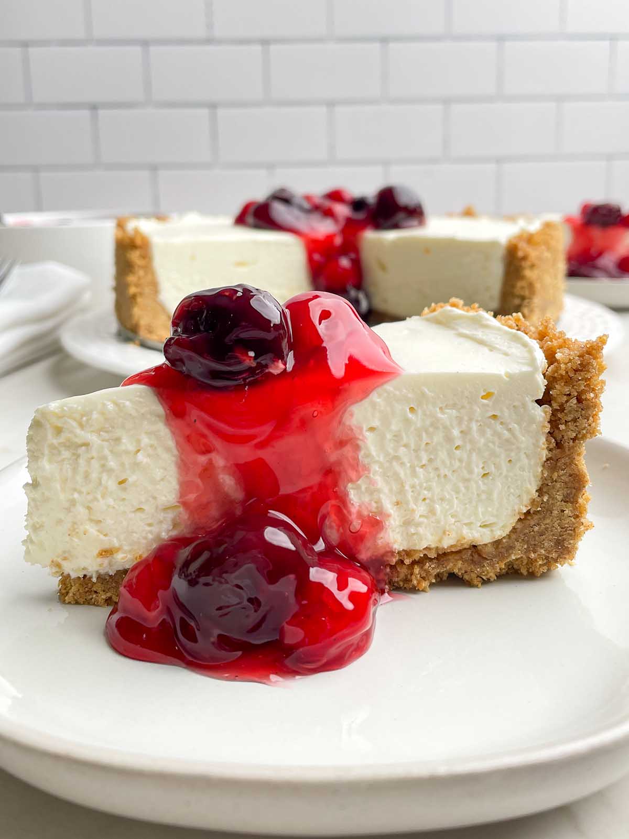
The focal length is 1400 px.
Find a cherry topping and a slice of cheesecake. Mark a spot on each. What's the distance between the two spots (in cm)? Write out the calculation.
Cherry topping: at (247, 603), depth ≈ 24.5 cm
Slice of cheesecake: at (402, 442), depth ≈ 26.9 cm
Difference across the image ≈ 4.0 cm
Depth difference = 26.9 - 24.5 = 2.4 cm
Distance = sqrt(difference across the image^2 + depth difference^2) = sqrt(4.0^2 + 2.4^2) = 4.7 cm
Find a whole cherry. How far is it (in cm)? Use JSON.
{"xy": [229, 336], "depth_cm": 25.2}
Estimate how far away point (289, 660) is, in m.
0.24
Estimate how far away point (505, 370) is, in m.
0.27
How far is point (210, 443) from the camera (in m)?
0.26
